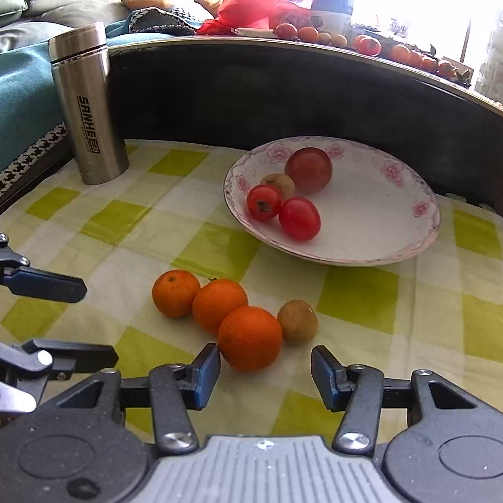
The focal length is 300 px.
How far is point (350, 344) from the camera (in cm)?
18.2
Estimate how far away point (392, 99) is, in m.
0.24
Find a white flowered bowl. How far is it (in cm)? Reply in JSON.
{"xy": [396, 243], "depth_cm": 22.0}
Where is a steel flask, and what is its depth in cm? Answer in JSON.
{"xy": [90, 105], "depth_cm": 23.2}
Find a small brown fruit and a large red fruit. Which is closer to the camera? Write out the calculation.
Small brown fruit: at (297, 323), depth ≈ 16.8 cm
Large red fruit: at (309, 169), depth ≈ 24.5 cm
Comparison: 16.8 < 24.5
Answer: small brown fruit
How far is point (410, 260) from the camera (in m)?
0.23
